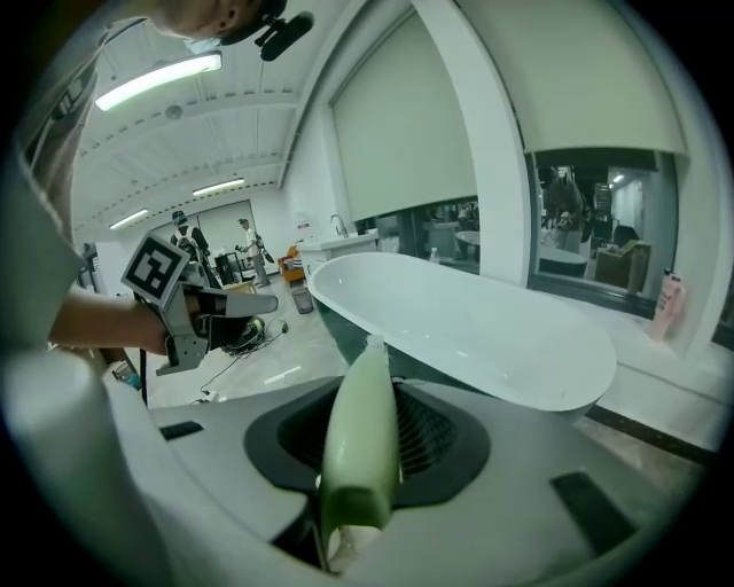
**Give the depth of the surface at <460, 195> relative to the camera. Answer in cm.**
About 85.4 cm.

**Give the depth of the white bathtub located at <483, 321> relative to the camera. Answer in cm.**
About 73.4 cm.

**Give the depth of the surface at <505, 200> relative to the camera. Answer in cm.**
About 56.2 cm.

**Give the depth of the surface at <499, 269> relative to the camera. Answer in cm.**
About 68.4 cm.

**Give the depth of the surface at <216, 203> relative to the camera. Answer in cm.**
About 392.8 cm.

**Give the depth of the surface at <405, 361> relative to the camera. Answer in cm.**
About 40.0 cm.

